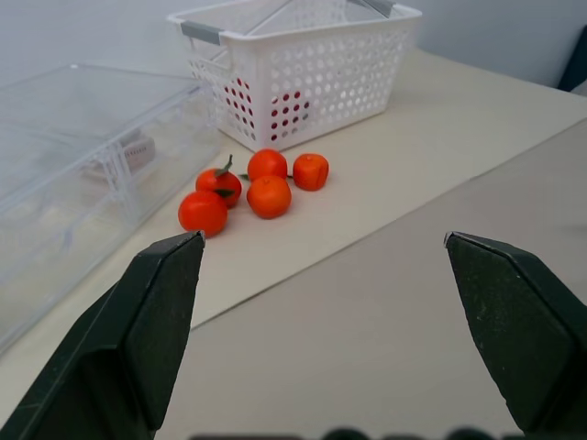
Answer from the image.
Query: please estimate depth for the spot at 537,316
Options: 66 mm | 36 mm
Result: 66 mm
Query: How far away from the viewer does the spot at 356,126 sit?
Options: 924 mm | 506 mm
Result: 506 mm
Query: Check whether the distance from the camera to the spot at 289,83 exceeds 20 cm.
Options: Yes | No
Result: Yes
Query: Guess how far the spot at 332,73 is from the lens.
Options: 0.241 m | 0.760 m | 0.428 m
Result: 0.428 m
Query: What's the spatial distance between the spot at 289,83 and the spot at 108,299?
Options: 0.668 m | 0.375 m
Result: 0.375 m
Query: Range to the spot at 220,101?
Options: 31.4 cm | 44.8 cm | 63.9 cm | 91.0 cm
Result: 44.8 cm
